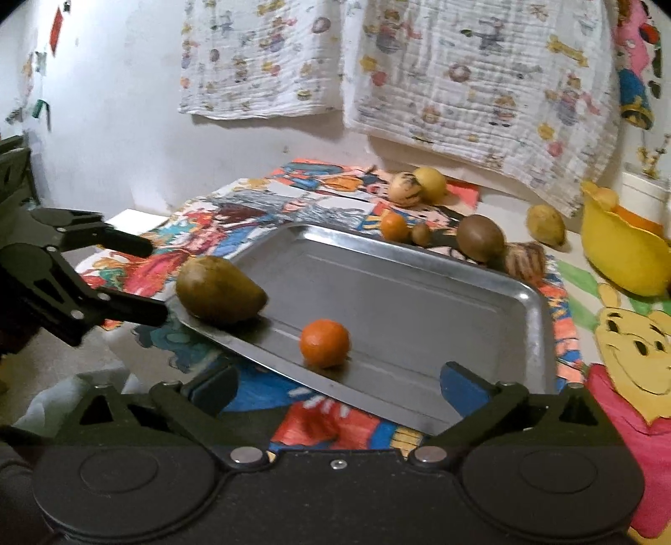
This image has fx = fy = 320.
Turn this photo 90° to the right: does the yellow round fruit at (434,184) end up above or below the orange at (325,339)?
Below
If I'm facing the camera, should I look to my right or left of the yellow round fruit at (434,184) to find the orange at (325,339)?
Right
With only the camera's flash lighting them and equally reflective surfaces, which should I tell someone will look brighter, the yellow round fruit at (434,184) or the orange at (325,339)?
The orange
